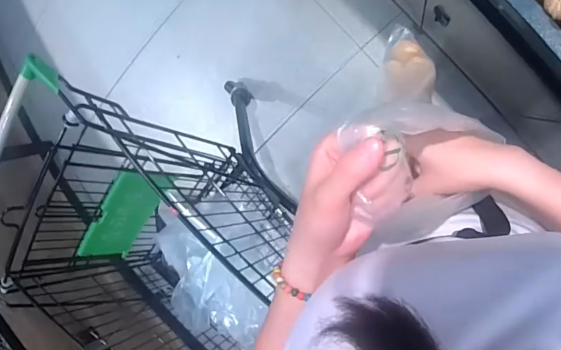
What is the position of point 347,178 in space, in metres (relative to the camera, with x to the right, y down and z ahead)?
(0.040, 0.002, 0.254)

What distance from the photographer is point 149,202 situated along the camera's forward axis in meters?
0.92

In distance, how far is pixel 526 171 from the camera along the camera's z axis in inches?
13.90

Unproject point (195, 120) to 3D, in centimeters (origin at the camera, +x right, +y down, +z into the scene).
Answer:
(-29.9, -18.2, 147.1)

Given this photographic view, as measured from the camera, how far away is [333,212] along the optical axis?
0.27 meters

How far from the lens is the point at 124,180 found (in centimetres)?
80.9

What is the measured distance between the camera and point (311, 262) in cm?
31.1

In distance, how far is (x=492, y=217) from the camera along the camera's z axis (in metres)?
0.38

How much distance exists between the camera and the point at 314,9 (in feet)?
4.24

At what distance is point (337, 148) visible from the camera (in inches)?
10.62

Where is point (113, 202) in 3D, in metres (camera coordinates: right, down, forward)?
(-0.342, 0.058, 0.824)

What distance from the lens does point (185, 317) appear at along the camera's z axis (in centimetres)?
97.1
